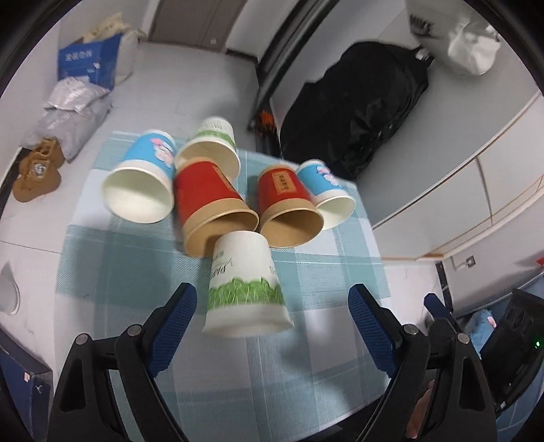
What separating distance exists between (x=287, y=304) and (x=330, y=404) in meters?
0.137

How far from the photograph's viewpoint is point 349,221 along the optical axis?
33.4cm

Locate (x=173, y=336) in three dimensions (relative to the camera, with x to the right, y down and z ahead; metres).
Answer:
(-0.044, 0.047, 0.078)

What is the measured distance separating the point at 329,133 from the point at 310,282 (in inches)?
13.81

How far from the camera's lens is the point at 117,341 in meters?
0.056

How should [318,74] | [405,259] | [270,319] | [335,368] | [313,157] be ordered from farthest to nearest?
[405,259]
[318,74]
[313,157]
[335,368]
[270,319]

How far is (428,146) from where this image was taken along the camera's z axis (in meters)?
0.333

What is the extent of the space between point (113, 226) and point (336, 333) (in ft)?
0.903

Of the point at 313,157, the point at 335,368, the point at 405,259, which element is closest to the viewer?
the point at 335,368

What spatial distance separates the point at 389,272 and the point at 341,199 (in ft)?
3.335

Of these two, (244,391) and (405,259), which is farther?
(405,259)

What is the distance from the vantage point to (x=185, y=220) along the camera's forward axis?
16.3 cm

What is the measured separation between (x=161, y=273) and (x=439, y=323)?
23.2 centimetres

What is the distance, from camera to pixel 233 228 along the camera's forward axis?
21.9cm

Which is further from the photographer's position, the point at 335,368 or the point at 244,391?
the point at 335,368

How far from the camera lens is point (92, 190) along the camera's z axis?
165 millimetres

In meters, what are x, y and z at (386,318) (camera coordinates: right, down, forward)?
(0.050, 0.038, 0.075)

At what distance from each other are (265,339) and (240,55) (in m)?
2.473

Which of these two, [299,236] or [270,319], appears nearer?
[270,319]

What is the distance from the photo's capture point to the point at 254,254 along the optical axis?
0.165 m

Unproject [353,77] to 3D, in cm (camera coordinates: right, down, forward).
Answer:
(18.5, -34.8, 35.1)

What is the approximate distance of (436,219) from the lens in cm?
51.0

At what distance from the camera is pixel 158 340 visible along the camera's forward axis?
0.065 metres
